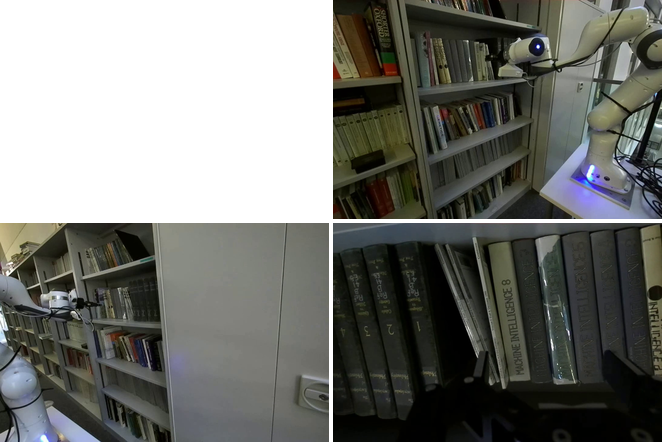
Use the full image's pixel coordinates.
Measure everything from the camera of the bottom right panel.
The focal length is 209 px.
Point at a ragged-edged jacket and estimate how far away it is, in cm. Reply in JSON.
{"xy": [556, 311], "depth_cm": 35.4}
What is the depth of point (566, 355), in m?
0.369
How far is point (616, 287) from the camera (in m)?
0.338
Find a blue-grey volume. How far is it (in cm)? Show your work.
Location: (634, 299)
Edge pixels: (622, 302), (646, 300)
Size in the image = √((646 - 622)² + (302 - 300)²) = 24 px
True size ≈ 3.7 cm
Distance = focal length × true size / size in the image = 209 × 3.7 / 24 = 32.2 cm
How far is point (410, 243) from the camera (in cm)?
30.8
